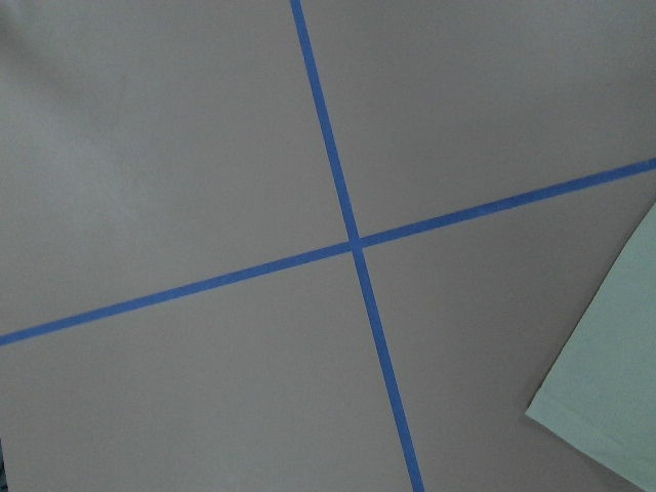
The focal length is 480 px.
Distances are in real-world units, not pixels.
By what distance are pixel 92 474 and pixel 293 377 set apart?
0.728 feet

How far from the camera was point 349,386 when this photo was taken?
1.438 ft

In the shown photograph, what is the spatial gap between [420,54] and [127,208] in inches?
12.93

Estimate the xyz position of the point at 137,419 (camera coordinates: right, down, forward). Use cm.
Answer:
(-18.5, 16.6, 46.3)

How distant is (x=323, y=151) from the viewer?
0.46m

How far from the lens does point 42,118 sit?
509 mm

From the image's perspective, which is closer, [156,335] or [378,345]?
[378,345]

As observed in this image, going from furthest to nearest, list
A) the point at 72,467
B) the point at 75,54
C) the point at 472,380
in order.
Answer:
1. the point at 75,54
2. the point at 72,467
3. the point at 472,380

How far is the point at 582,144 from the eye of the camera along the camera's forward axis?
1.411 ft

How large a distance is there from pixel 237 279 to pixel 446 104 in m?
0.26

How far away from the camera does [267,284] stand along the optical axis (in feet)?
1.50

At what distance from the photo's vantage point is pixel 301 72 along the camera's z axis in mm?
474

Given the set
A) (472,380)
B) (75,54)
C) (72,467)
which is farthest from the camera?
(75,54)

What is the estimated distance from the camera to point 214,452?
0.45 metres

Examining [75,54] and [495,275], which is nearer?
[495,275]

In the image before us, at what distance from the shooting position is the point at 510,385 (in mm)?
419

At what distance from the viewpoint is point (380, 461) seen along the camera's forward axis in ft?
1.40

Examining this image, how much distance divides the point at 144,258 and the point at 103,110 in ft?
0.54

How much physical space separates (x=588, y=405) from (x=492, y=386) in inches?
3.17

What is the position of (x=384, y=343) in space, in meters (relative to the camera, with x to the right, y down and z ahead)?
(0.052, 0.087, 0.438)

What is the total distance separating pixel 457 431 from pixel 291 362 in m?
0.16

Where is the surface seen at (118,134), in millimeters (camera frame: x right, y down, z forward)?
(-218, -118, 495)

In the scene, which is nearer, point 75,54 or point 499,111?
point 499,111
